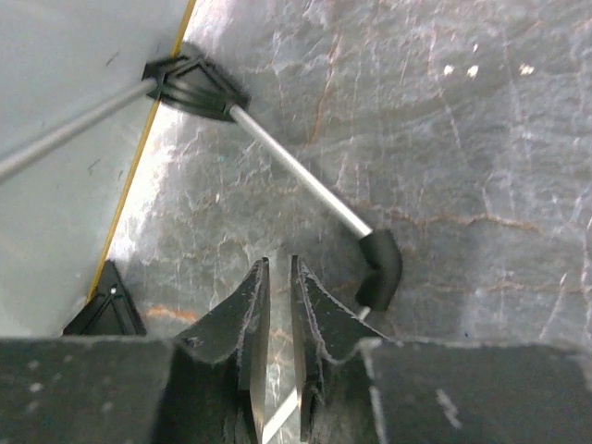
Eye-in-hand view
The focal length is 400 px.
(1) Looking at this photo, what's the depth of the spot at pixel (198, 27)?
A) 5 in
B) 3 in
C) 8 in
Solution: C
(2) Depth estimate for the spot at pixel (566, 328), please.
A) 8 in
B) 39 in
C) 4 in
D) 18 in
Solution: C
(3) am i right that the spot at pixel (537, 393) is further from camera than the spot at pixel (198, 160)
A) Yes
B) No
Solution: B
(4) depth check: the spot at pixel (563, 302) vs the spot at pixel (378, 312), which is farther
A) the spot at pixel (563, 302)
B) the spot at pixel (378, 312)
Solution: B
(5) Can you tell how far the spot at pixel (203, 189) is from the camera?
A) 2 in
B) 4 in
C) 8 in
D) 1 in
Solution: C
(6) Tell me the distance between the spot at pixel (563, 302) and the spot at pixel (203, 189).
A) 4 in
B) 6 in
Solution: B
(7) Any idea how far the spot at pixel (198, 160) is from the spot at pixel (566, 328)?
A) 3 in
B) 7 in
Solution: B
